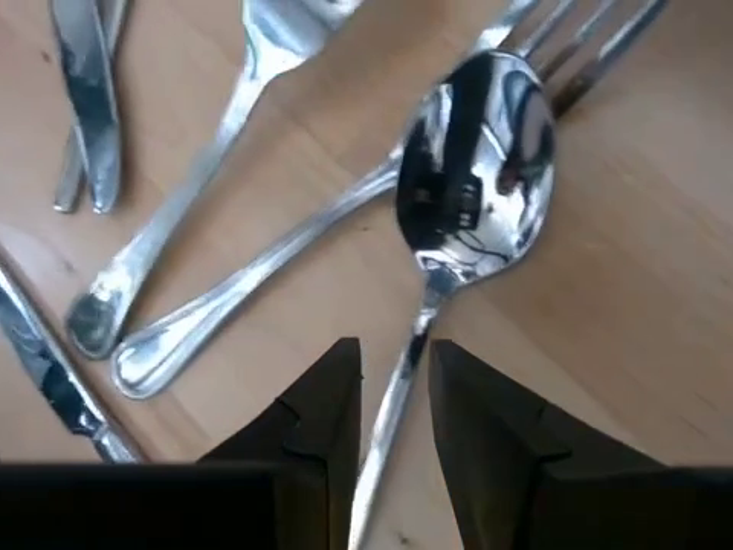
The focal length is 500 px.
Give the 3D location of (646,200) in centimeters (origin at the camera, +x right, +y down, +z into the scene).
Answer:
(6.3, -1.7, 11.3)

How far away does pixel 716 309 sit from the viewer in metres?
0.11

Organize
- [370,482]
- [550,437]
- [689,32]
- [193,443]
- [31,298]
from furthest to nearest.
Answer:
[31,298] > [193,443] > [370,482] > [689,32] > [550,437]

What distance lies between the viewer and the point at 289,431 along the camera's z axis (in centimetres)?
6.4

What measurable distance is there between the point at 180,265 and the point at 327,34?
8.4 centimetres

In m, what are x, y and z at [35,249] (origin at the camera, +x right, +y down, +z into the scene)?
(-0.125, -0.009, 0.183)

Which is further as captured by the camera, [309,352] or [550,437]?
[309,352]

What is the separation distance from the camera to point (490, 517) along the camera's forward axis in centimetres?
7.4

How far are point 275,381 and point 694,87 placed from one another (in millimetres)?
129

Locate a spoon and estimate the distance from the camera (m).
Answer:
(478,153), 0.113 m

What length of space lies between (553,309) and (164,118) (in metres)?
0.13

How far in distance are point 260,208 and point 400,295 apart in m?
0.05

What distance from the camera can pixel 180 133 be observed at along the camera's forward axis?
15.6 centimetres

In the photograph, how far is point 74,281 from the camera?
0.18m

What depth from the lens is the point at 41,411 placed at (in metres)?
0.19

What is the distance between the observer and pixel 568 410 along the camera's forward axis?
121mm

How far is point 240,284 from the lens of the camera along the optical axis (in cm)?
14.8

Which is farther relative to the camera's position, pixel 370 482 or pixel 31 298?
pixel 31 298
